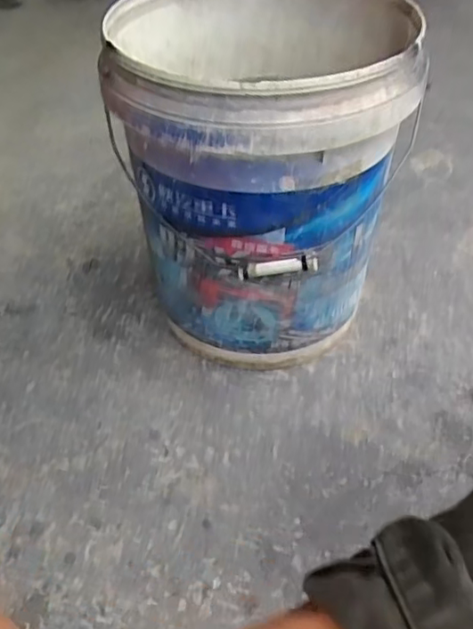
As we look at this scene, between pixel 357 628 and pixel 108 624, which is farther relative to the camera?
pixel 108 624

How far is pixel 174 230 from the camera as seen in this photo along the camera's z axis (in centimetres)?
61.4

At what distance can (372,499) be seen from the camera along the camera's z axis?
1.926ft

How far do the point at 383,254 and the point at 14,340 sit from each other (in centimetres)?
53.7

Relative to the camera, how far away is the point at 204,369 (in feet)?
2.387

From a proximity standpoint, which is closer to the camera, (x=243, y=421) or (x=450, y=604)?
(x=450, y=604)

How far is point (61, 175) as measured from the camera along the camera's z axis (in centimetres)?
102.9

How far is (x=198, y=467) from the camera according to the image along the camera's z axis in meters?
0.631

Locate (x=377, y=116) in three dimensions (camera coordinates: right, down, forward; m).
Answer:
(0.119, -0.168, 0.507)

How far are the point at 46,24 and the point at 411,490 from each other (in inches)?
49.85

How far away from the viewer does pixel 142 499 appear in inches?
23.79

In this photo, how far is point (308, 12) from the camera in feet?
1.989

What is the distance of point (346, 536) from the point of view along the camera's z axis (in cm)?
56.6

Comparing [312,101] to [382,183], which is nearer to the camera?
[312,101]

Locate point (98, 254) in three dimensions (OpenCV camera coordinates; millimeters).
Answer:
(-205, -88, 883)

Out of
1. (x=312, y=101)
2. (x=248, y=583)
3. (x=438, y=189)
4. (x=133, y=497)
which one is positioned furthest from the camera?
(x=438, y=189)

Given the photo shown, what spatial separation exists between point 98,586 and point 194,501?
0.121 meters

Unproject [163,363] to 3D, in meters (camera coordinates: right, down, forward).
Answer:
(-0.091, 0.061, 0.732)

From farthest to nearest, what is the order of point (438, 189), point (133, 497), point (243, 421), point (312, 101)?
point (438, 189) → point (243, 421) → point (133, 497) → point (312, 101)

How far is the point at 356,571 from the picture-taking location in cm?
24.1

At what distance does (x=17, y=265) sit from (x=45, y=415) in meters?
0.260

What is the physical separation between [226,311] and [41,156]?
62.4cm

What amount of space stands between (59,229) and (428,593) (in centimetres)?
80.9
